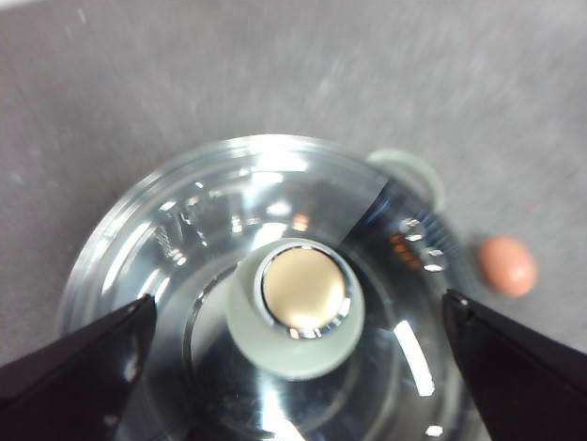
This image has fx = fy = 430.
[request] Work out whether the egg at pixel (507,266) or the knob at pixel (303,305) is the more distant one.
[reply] That would be the egg.
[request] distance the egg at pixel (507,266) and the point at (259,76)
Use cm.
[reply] It's about 33.2 cm.
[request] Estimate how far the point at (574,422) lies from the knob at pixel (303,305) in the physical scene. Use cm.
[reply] ~12.4 cm
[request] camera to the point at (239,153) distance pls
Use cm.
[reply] Its depth is about 28.7 cm.
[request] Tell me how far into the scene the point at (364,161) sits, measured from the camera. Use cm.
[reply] It's about 30.4 cm away.
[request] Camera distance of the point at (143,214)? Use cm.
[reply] It's 26.3 cm away.
